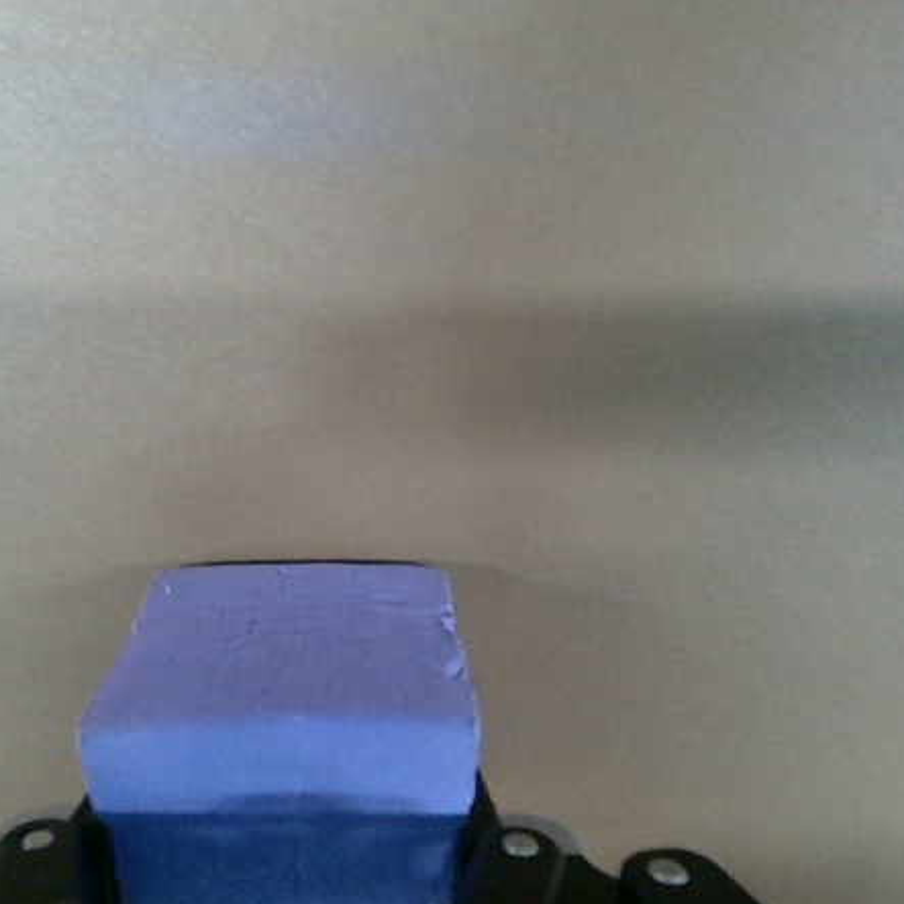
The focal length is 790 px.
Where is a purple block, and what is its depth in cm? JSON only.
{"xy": [282, 723], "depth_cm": 11.9}
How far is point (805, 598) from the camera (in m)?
0.171
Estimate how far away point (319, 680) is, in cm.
12.8
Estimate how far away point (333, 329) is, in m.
0.153
